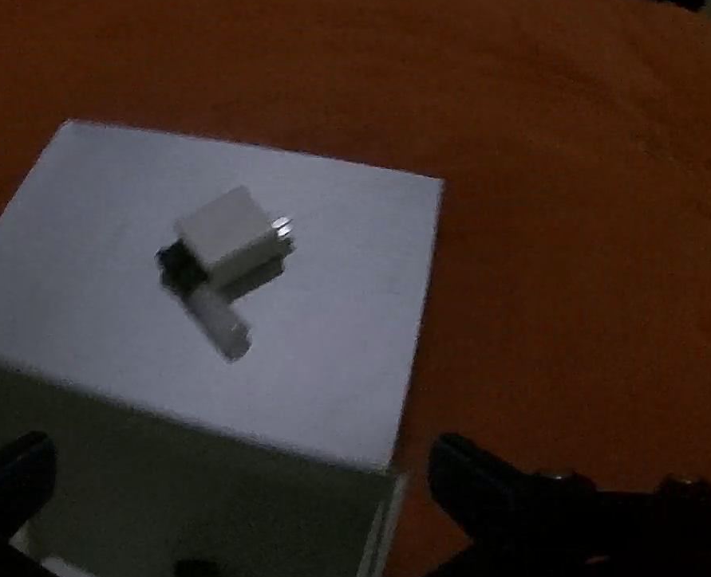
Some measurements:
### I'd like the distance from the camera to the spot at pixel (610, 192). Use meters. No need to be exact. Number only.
0.51

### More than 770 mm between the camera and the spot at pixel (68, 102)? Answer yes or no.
no

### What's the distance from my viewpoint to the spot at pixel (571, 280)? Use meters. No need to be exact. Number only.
0.46

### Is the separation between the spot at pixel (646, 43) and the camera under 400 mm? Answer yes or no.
no

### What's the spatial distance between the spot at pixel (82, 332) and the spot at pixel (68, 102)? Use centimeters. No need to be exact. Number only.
30

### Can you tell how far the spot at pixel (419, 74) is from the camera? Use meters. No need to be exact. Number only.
0.59

